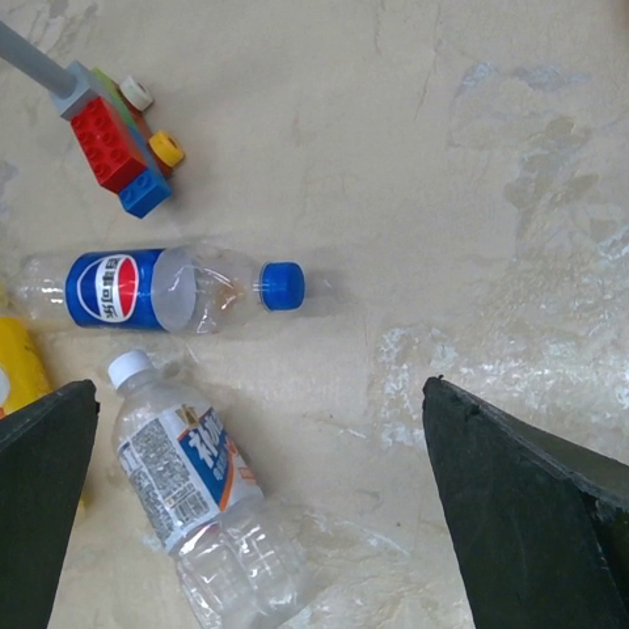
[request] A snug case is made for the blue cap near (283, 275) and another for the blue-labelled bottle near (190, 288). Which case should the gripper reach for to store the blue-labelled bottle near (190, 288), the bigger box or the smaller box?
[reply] the bigger box
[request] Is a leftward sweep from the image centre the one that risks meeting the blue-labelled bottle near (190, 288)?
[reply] yes
